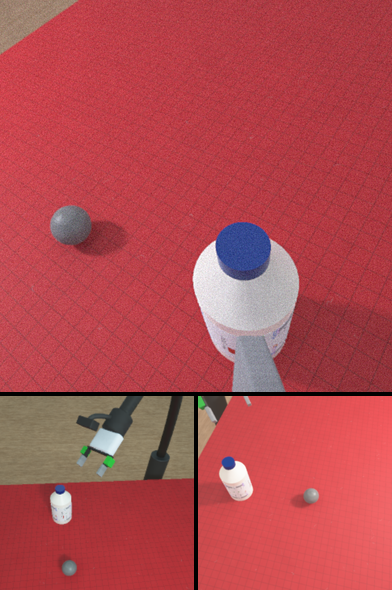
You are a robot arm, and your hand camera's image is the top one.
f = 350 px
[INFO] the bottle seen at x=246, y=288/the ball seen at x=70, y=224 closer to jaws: The bottle.
